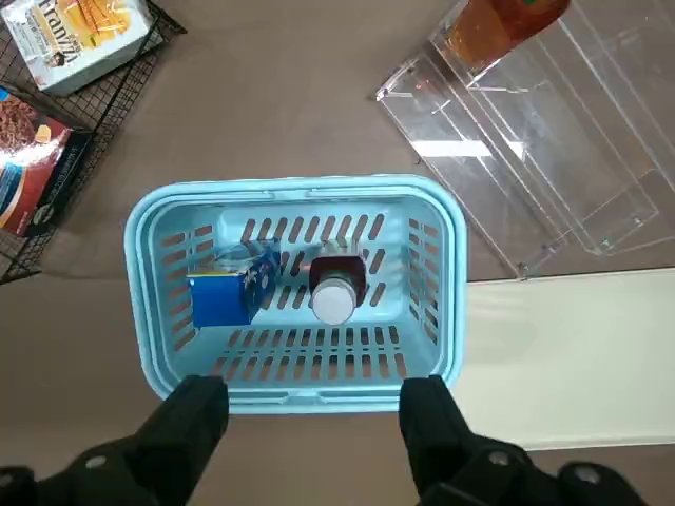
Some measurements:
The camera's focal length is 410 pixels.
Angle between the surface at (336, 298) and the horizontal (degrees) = 8
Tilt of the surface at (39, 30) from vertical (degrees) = 84
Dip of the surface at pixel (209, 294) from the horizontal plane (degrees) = 1
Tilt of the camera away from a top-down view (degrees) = 11
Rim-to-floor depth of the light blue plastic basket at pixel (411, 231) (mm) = 179
